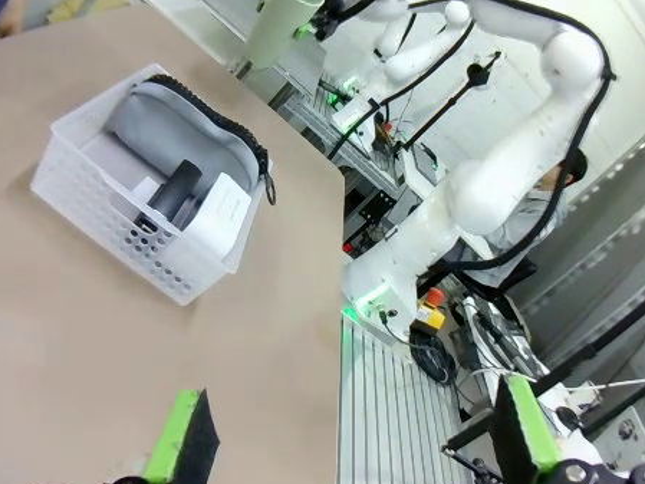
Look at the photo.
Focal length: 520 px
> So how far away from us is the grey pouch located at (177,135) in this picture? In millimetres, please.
The depth of the grey pouch located at (177,135) is 600 mm.
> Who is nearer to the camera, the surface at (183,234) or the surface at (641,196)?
Of the surface at (183,234) and the surface at (641,196), nearest the camera position is the surface at (183,234).
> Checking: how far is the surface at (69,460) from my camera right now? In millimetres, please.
From the lens, the surface at (69,460) is about 305 mm away.
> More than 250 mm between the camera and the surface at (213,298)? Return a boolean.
true
